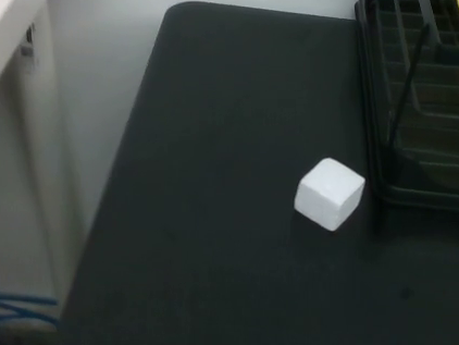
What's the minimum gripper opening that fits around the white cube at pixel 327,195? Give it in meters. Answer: 0.043 meters, roughly.
